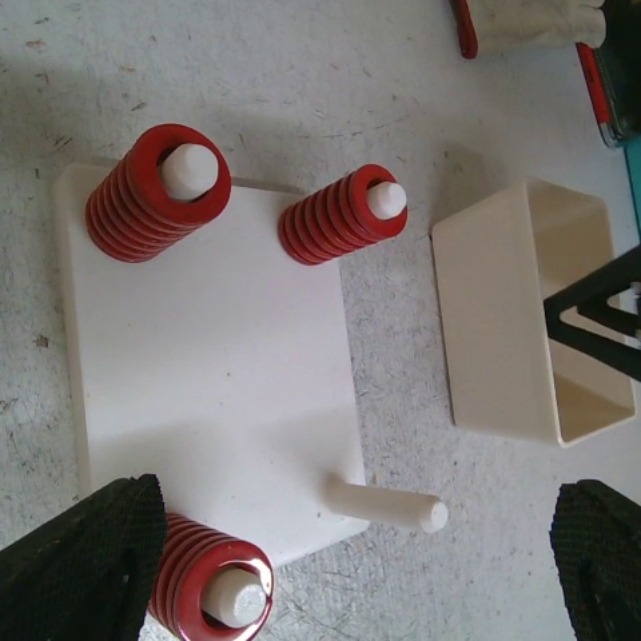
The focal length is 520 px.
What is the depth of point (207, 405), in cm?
20.5
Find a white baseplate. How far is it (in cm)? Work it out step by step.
Position in the image: (208, 350)
Opposite edges: (71, 375), (347, 348)
Apparent span = sqrt((347 - 71)^2 + (375 - 348)^2) = 277 px
True span ≈ 12.1 cm
Depth = focal length * true span / apparent span = 520 * 12.1 / 277 = 22.7 cm
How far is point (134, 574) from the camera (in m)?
0.085
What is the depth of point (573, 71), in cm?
51.9
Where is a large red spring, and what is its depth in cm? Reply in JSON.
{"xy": [199, 553], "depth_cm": 14.3}
